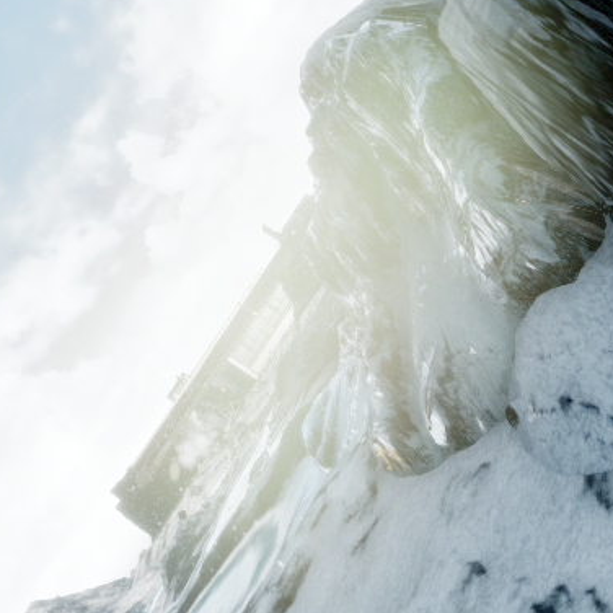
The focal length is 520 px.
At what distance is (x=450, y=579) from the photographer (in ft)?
17.7

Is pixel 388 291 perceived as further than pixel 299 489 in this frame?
No

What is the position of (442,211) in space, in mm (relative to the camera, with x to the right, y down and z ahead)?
(1699, -1247, 6823)

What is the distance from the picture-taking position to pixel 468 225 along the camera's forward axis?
5.76 metres

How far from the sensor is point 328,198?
8.98 metres

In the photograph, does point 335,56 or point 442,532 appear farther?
point 335,56

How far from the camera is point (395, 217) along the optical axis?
25.9 feet

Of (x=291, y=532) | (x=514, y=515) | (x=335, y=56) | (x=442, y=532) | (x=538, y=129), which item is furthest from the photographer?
(x=291, y=532)

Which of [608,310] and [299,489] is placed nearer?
[608,310]

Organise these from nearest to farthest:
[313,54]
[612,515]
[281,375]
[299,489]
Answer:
[612,515], [313,54], [299,489], [281,375]

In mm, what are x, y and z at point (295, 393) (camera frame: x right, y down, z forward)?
(-580, 3740, 23562)

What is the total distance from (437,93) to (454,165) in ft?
2.52

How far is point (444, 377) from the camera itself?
6.73 m

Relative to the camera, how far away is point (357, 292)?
877cm

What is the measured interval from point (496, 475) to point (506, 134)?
346cm

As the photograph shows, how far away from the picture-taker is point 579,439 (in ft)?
15.5

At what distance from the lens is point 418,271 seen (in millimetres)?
7399

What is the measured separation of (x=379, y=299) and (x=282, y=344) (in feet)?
98.0

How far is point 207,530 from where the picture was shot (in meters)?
24.0

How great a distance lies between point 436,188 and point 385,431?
11.0 ft

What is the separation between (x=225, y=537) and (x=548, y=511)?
1469cm

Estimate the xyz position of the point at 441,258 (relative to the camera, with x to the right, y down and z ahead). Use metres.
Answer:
(1.70, -0.66, 6.99)

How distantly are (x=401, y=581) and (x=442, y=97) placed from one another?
210 inches
